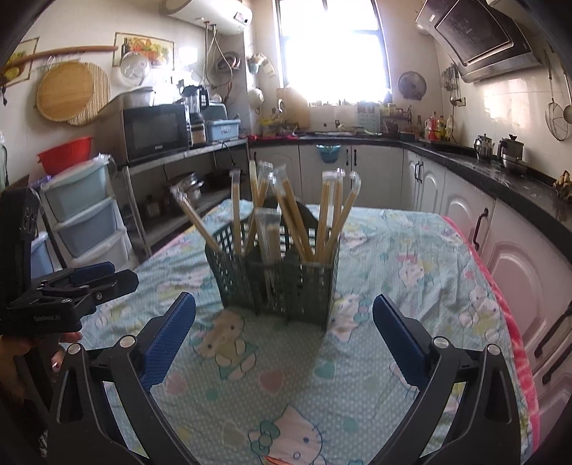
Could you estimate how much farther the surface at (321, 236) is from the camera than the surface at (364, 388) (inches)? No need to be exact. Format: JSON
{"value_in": 4}
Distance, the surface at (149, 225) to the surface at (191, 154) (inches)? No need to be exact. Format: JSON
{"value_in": 18}
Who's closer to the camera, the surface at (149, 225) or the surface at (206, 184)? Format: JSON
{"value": "surface at (149, 225)"}
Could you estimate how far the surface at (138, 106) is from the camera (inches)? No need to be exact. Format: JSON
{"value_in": 29}
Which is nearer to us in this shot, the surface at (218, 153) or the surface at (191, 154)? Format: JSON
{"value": "surface at (191, 154)"}
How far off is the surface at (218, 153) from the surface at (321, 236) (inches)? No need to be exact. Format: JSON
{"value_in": 72}
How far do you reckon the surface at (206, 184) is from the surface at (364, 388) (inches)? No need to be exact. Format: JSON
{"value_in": 69}
